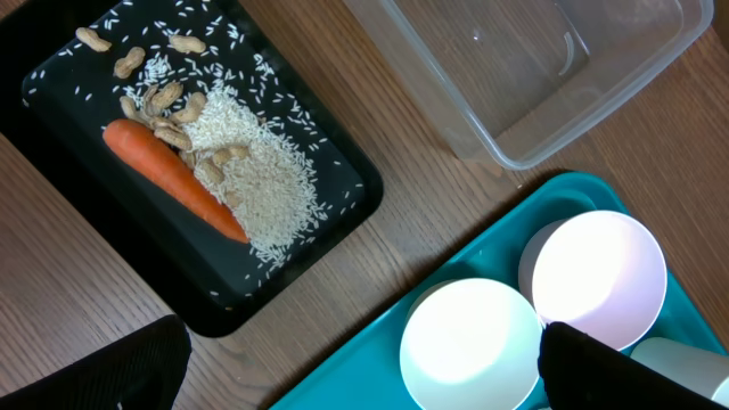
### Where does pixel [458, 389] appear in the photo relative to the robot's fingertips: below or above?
below

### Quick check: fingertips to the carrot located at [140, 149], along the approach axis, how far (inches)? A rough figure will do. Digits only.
8

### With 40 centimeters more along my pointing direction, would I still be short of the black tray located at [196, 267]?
nope

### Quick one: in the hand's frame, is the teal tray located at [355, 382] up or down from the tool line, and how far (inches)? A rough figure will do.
down by 8

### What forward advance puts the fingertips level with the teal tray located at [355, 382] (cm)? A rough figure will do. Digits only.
16

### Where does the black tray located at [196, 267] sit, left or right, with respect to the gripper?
left

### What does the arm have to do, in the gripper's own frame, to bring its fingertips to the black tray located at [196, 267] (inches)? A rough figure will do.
left by 6; down by 4; forward by 7

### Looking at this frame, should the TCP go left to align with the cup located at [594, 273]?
nope

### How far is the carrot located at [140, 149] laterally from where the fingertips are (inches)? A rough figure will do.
left by 7

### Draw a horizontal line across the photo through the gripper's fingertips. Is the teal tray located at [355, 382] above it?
nope

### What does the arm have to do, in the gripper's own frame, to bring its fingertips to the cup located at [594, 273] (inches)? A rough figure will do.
right by 8; down by 5; forward by 8

